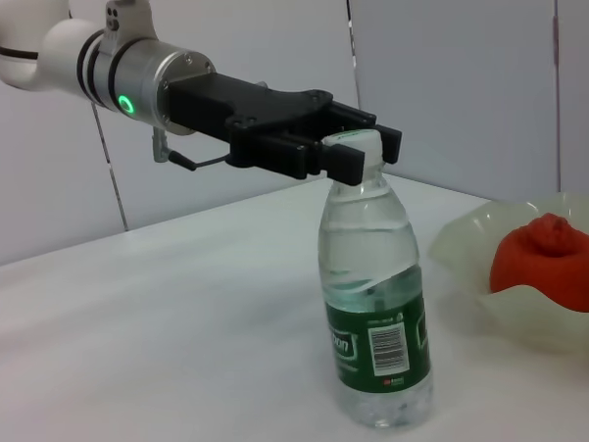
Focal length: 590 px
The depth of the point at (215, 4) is 32 inches.
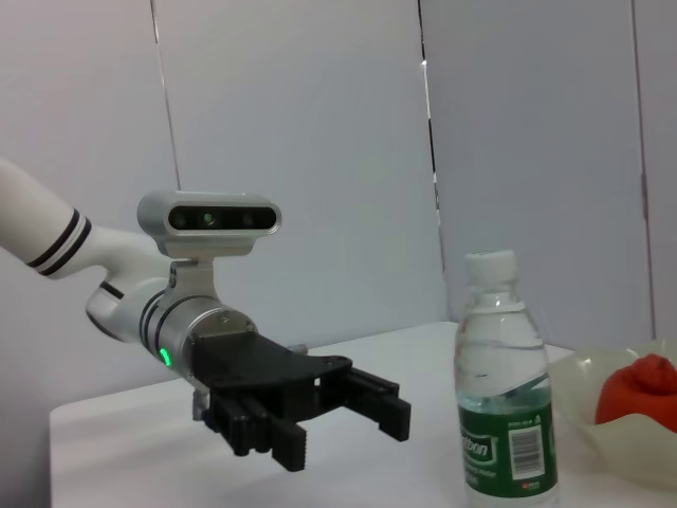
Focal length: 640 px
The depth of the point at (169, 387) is 33 inches.
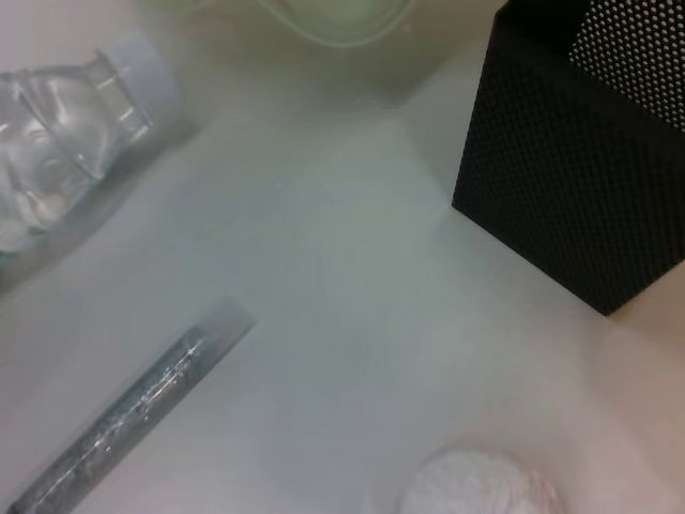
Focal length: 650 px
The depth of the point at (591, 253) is 8 inches.
